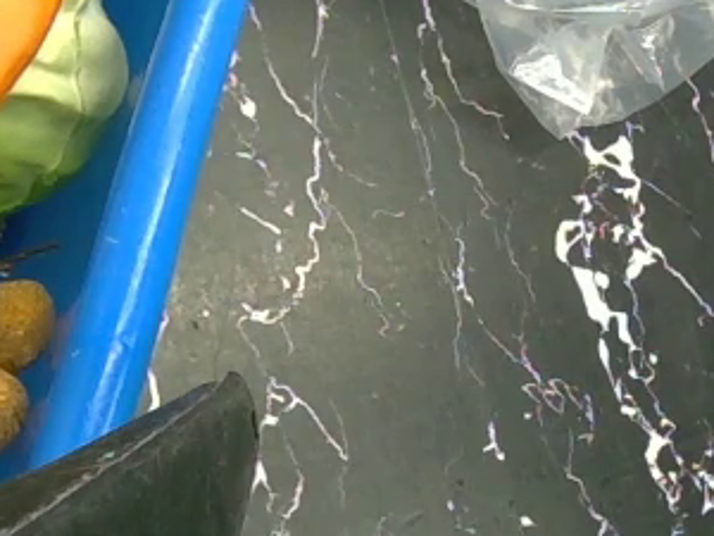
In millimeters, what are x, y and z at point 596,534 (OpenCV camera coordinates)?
(101, 113, 424)

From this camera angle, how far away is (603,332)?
1.465ft

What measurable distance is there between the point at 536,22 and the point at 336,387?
0.557 feet

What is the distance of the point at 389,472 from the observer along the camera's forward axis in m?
0.399

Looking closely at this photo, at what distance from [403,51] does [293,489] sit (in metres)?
0.186

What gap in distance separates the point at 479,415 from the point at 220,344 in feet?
0.351

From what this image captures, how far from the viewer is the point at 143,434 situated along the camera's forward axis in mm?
123

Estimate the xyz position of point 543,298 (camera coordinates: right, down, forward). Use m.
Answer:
(0.081, 0.013, 0.439)

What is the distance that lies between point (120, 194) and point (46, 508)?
0.546 ft

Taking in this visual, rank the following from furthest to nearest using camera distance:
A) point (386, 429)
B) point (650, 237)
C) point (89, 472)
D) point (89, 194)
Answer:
point (650, 237), point (386, 429), point (89, 194), point (89, 472)

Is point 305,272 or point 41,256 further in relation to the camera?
point 305,272

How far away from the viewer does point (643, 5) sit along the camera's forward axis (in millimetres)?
430

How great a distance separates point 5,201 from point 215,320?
0.097m

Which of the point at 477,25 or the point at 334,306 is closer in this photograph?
the point at 334,306

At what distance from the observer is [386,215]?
16.61 inches

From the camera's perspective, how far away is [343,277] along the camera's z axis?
1.342 feet

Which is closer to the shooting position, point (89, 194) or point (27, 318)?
point (27, 318)

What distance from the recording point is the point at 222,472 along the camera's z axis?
141mm

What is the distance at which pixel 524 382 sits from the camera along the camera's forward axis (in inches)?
16.83

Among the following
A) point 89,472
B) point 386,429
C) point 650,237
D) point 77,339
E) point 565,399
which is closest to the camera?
point 89,472

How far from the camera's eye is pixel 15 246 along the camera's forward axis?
323 mm

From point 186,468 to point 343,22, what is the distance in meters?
0.330

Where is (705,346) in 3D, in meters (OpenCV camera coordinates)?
(0.164, 0.037, 0.466)
